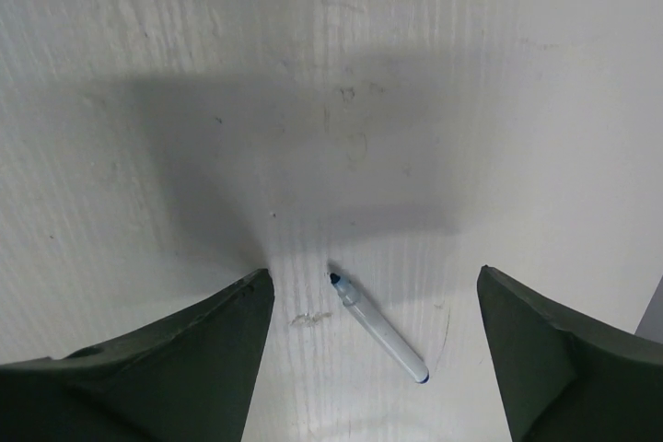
How far to the left or right of where the gripper is pointing is the white pen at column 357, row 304?
Answer:
Left: 0.8 centimeters.
Tell me the distance between the camera and the white pen.
A) 32.7 centimeters B) 8.9 centimeters C) 17.1 centimeters D) 62.6 centimeters
Answer:
C) 17.1 centimeters
